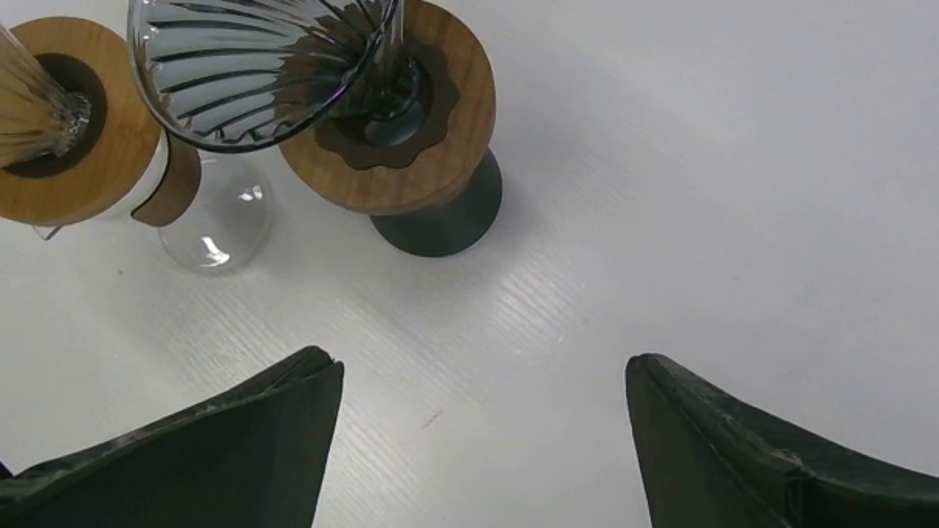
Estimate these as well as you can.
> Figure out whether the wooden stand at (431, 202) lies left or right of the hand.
Left
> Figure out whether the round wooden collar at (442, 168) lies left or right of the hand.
Left
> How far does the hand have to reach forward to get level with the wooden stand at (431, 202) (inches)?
Approximately 4.5 in
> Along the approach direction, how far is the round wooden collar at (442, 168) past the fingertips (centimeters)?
Approximately 12.3 cm
